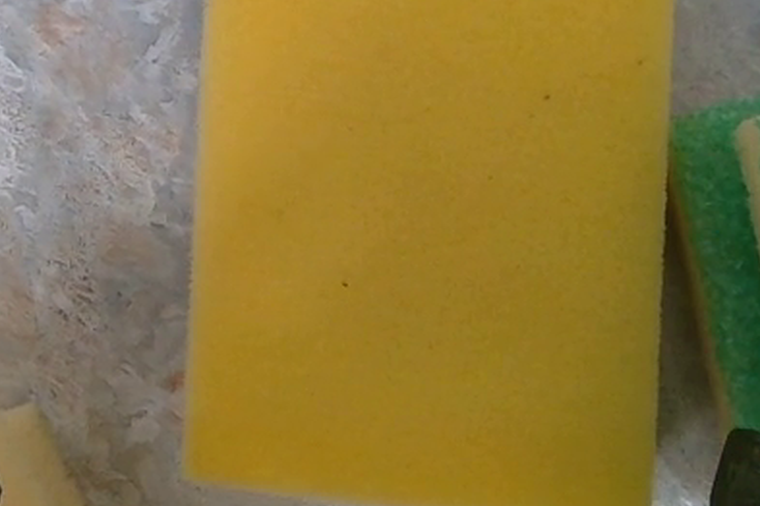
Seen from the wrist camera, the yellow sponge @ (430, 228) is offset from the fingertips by 1.1 centimeters to the right.
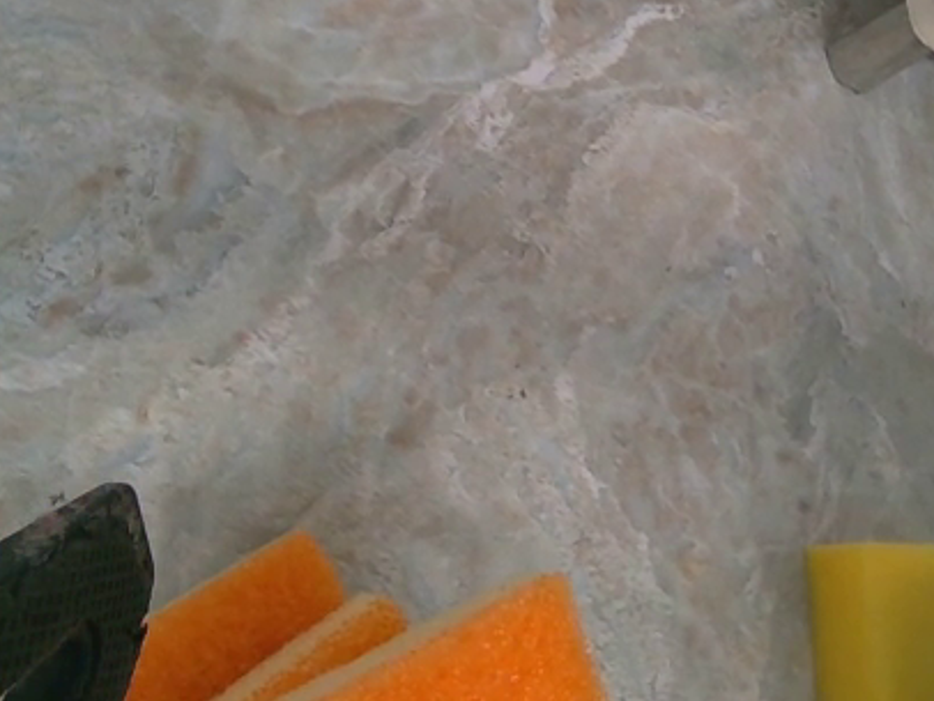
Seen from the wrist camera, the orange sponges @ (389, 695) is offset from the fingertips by 3.3 centimeters to the left.
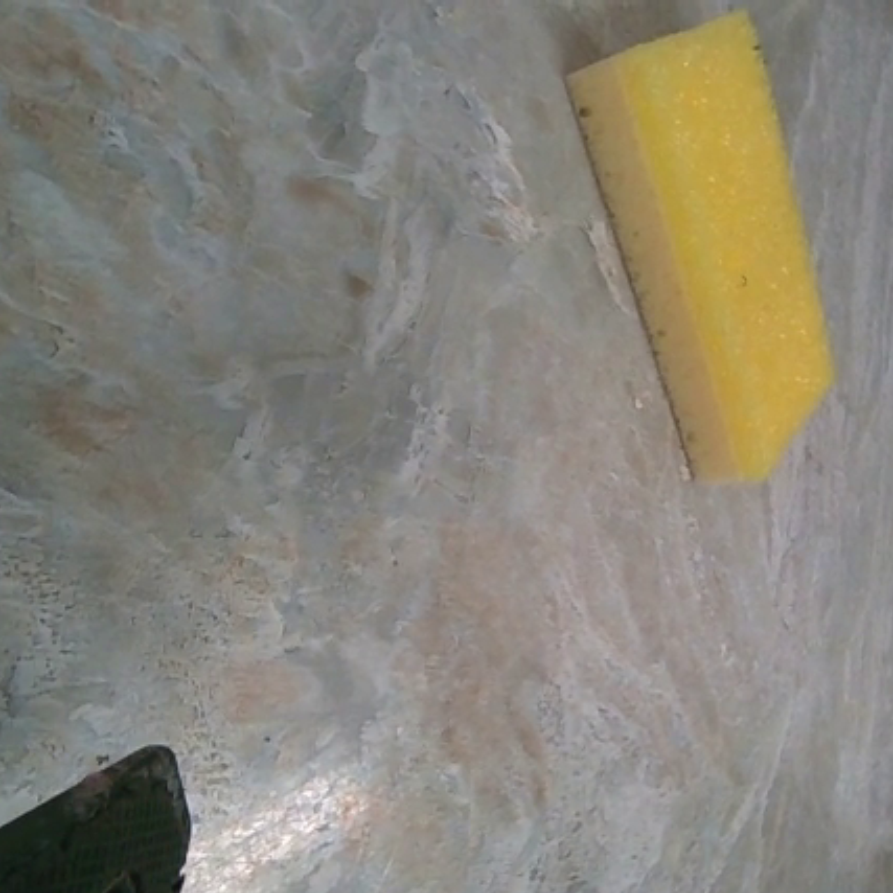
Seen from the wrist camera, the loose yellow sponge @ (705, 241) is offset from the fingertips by 3.2 centimeters to the right.
